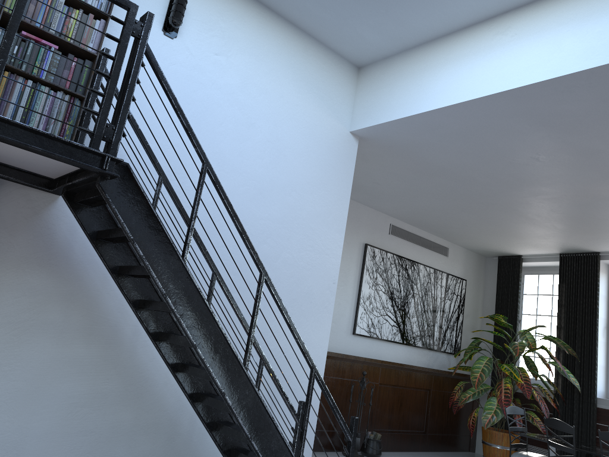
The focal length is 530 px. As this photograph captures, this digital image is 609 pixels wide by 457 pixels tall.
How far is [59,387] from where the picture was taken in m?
3.23

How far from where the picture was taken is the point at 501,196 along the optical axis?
624cm

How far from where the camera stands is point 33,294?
318cm

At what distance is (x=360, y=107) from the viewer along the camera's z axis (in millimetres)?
5111

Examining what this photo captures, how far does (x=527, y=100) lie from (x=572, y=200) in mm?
2475

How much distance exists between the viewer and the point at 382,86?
4960 mm

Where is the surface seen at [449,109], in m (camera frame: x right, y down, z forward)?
(1.20, -0.81, 4.36)

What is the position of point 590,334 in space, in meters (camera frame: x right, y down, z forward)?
(4.18, 1.86, 7.69)

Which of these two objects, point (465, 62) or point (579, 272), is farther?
point (579, 272)

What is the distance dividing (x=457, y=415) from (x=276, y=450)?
627 cm

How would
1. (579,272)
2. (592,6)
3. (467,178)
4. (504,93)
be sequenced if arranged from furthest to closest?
(579,272) → (467,178) → (504,93) → (592,6)

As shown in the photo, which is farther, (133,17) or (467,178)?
(467,178)

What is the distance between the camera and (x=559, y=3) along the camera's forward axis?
3791mm

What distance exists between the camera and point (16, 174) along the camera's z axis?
123 inches

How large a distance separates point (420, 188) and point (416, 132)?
1662 mm

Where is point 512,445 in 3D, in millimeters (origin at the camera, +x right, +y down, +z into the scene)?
(2482, 2841, 6292)

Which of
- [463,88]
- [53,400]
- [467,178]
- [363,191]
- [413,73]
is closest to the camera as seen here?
[53,400]

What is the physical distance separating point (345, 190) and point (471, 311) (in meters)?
5.21

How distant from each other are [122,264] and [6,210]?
2.41ft

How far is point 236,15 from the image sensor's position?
171 inches

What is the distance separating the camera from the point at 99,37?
3.31m

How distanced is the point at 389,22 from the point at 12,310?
11.7ft

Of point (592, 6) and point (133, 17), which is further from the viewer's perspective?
point (592, 6)
